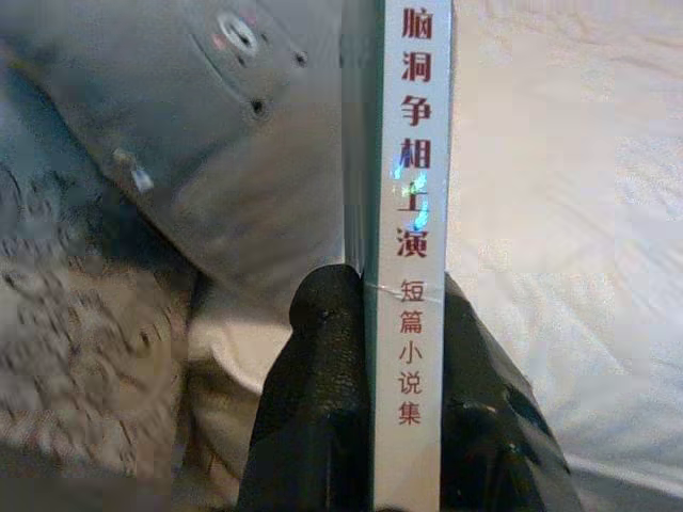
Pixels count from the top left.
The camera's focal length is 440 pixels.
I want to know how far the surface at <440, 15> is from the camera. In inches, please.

2.5 in.

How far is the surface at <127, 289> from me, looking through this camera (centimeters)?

30.5 cm.

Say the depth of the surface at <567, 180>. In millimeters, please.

428 mm.

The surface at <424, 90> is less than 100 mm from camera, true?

Yes.

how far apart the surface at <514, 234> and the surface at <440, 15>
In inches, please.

13.3 in.

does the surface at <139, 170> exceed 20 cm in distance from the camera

Yes.

